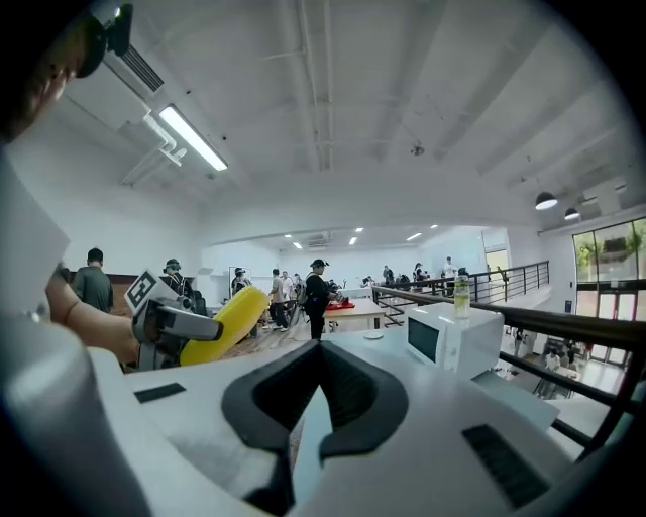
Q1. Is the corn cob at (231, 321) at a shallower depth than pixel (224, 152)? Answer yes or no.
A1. Yes

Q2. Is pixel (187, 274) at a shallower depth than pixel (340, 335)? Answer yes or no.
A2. No

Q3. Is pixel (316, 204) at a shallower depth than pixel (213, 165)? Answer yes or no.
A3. No

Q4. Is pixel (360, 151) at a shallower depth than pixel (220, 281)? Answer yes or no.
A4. Yes

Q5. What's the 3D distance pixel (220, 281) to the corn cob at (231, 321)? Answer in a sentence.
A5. The real-world distance between pixel (220, 281) and the corn cob at (231, 321) is approximately 3.96 m.

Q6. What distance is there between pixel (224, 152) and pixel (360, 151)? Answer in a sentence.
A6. Measured in 3D, the distance from pixel (224, 152) to pixel (360, 151) is 2.42 m.

